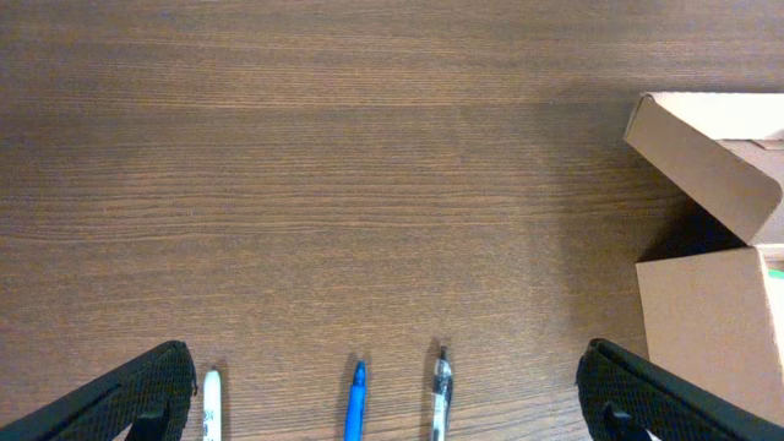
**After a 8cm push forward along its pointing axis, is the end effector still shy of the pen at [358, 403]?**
yes

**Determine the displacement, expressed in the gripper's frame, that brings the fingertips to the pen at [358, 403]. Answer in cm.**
Go 2.4cm left, 16.5cm down and 12.3cm forward.

